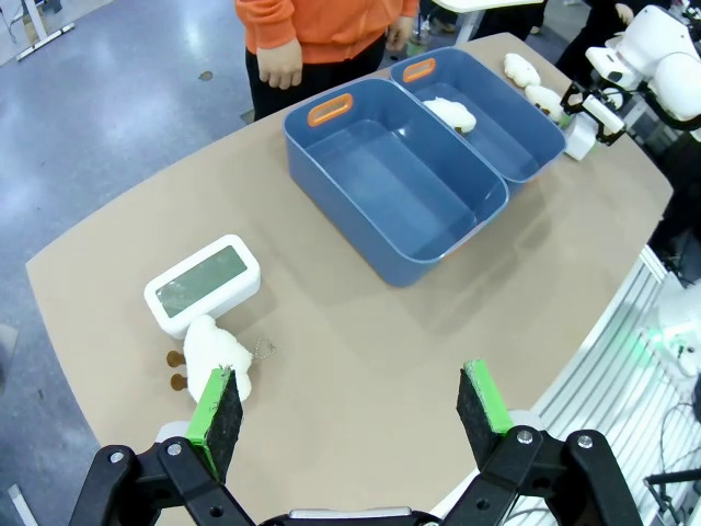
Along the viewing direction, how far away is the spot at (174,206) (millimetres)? 524 millimetres
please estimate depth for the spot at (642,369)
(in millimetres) 693 millimetres
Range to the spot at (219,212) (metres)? 0.531 metres
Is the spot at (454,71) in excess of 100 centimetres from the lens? no
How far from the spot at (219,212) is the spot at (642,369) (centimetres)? 89.8 centimetres
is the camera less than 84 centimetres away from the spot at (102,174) no
